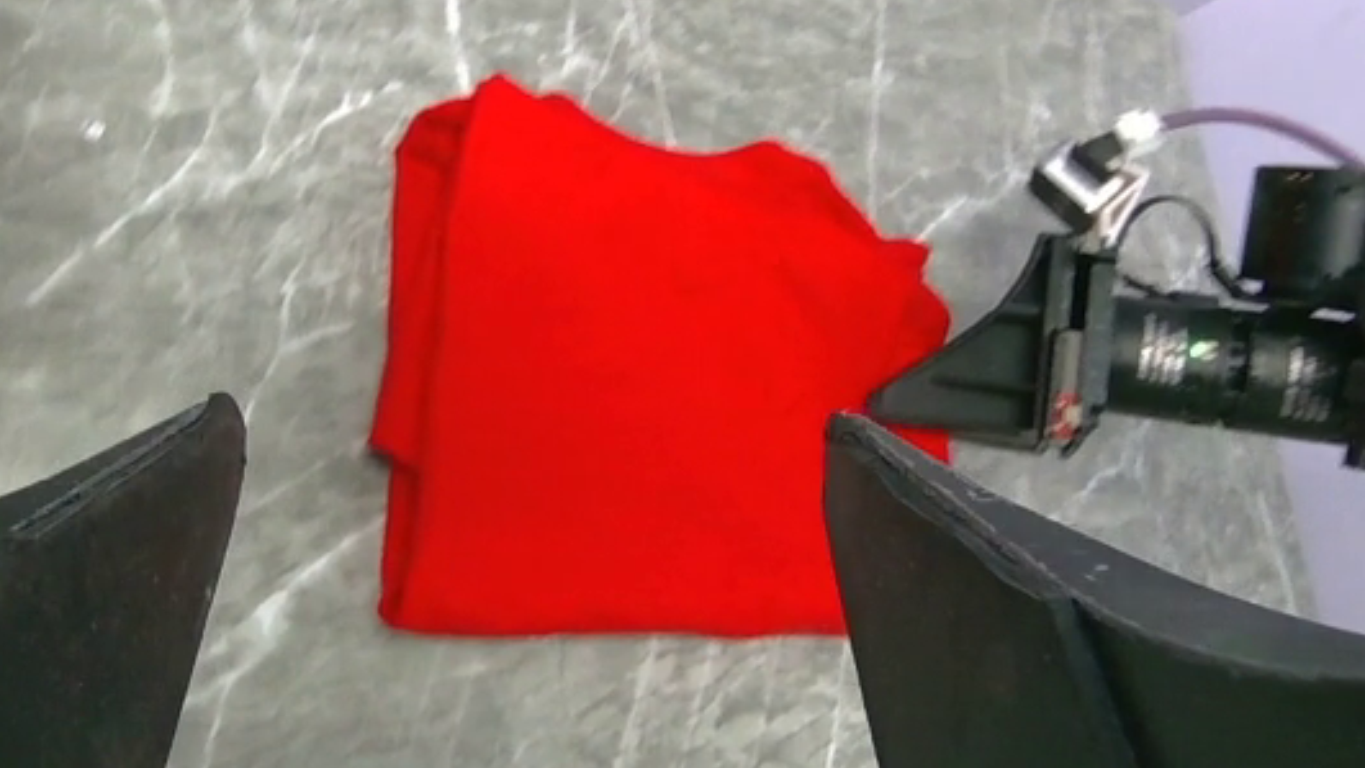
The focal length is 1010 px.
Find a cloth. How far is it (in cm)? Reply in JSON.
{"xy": [633, 324], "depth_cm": 43.6}
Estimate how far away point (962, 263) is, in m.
0.583
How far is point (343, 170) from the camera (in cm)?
39.7
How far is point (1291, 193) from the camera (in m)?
0.421
